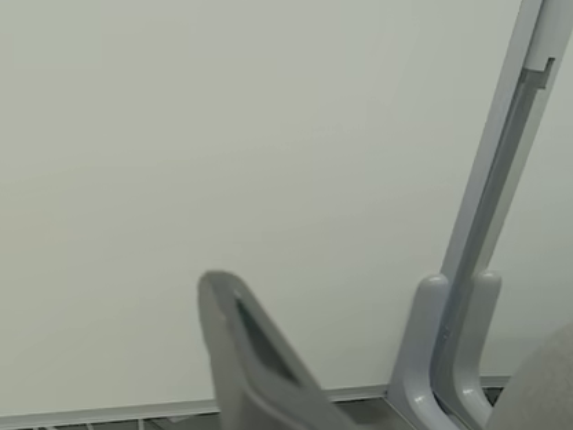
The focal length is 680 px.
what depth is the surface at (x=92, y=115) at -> 61.6 cm
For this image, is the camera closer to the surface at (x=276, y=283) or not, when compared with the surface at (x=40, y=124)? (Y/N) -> N
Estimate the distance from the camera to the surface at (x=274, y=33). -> 67.0 cm
